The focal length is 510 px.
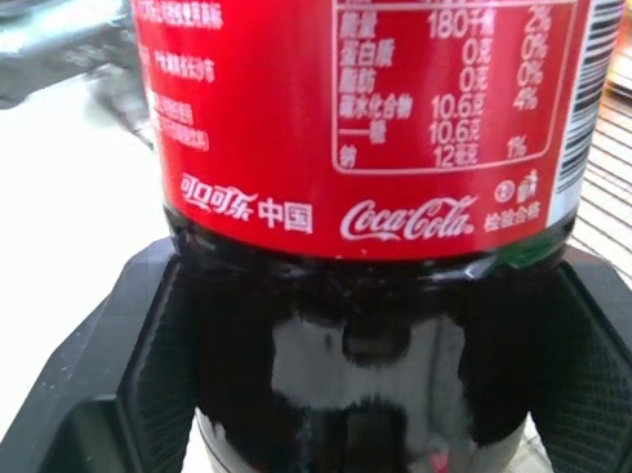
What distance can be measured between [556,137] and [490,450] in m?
0.045

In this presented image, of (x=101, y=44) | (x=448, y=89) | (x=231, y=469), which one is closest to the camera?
(x=448, y=89)

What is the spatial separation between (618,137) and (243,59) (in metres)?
0.312

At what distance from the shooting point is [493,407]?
0.230 ft

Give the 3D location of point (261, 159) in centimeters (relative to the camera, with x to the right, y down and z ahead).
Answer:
(-0.6, -0.9, 5.5)

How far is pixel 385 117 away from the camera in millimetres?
52

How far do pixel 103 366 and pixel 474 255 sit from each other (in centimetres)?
4.5

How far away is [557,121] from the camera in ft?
0.184

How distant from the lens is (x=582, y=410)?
67 millimetres

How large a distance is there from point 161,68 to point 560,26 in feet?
0.146

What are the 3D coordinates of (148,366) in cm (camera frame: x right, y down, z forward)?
(-2.0, 1.6, 6.2)

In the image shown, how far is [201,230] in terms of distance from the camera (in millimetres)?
62

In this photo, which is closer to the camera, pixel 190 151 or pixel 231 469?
pixel 190 151

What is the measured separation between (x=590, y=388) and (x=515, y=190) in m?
0.029

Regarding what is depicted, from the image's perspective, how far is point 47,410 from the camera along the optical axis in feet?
0.188

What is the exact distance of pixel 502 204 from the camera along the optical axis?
2.23 inches

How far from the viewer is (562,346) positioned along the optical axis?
7.1cm

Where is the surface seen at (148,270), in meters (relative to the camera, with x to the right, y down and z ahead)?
(-0.024, 0.005, 0.071)

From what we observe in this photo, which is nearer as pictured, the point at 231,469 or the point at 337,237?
the point at 337,237

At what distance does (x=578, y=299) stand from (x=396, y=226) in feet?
0.103

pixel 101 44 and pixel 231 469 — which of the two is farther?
pixel 101 44

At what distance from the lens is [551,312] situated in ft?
0.242

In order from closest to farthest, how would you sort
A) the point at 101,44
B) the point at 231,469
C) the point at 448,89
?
the point at 448,89 → the point at 231,469 → the point at 101,44
